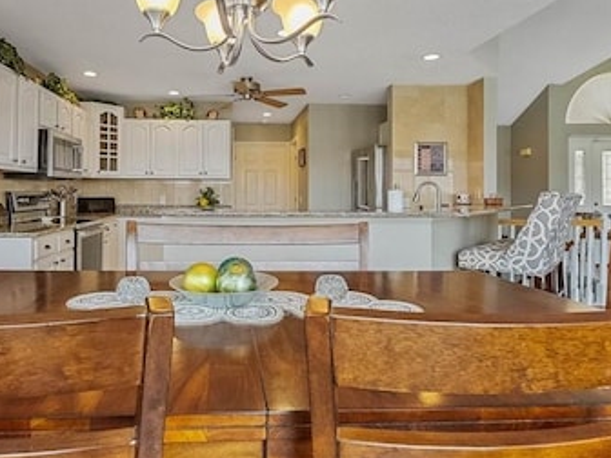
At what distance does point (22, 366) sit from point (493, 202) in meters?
5.20

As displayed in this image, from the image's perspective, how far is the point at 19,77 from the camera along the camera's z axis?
3.41 metres

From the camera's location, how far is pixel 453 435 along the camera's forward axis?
0.62 m

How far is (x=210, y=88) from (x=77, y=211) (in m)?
2.27

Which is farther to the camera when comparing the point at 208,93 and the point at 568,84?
the point at 568,84

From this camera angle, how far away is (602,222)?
147 inches

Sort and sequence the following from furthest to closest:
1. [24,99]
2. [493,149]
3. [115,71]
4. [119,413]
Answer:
[493,149] → [115,71] → [24,99] → [119,413]

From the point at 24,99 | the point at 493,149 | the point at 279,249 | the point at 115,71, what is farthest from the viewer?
the point at 493,149

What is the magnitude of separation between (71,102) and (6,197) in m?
1.26

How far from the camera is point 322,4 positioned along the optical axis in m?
1.45

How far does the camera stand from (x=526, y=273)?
3.71 meters

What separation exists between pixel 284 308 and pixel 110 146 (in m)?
5.17

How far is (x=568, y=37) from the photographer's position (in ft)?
20.7

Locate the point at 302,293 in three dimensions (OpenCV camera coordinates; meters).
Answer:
(-0.02, 0.19, 1.52)

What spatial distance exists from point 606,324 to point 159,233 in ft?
4.86

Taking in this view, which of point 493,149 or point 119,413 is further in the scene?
point 493,149

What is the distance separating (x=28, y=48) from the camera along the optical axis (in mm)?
3748

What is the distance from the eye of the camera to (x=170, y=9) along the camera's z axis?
1.55 meters

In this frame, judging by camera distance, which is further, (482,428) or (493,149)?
(493,149)

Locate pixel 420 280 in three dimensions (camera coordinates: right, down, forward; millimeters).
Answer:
(389, 171, 1810)

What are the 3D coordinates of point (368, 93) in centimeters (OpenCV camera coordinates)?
(75, -172, 617)

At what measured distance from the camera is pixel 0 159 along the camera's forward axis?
3216mm

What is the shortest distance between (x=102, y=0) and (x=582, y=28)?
5696 mm
